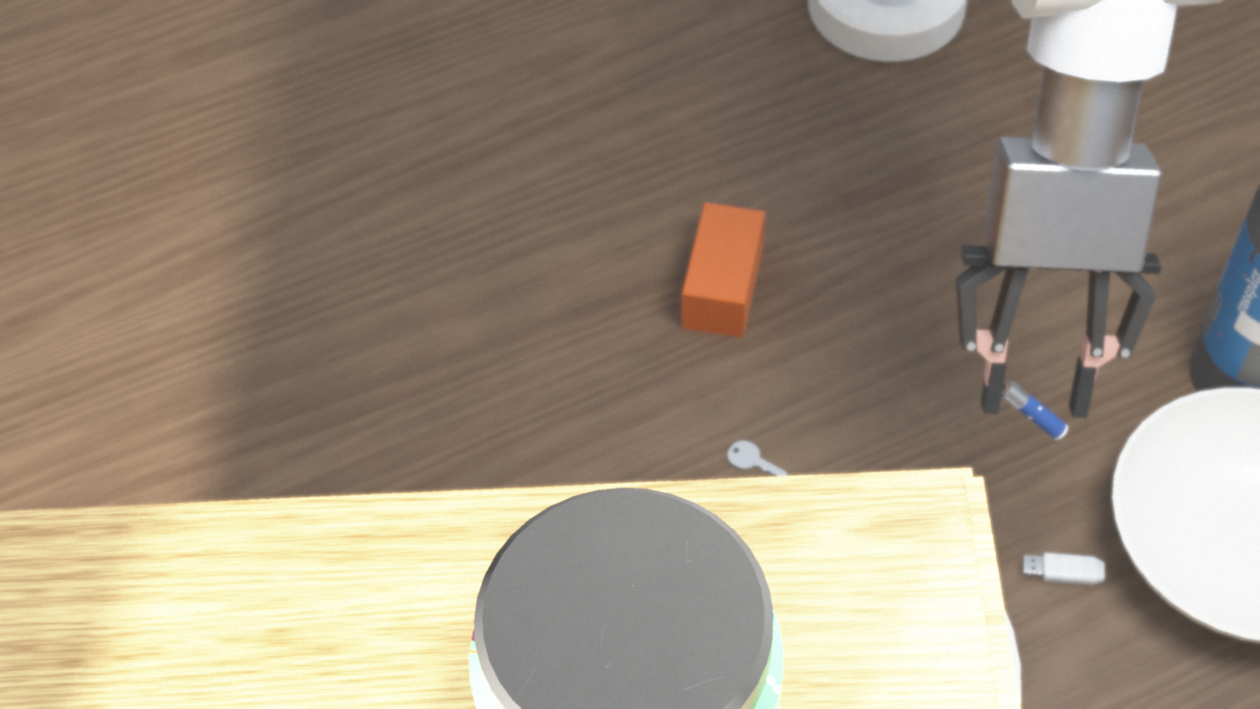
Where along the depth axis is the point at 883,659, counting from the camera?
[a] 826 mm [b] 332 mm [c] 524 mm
c
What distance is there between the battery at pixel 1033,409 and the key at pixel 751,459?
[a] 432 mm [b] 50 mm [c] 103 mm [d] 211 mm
d
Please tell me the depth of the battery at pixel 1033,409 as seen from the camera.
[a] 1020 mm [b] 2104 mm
a
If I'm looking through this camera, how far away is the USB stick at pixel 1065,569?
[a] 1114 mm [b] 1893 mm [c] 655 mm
a
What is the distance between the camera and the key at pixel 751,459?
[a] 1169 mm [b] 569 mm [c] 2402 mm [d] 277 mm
a
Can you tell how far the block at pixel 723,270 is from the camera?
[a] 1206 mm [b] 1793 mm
a
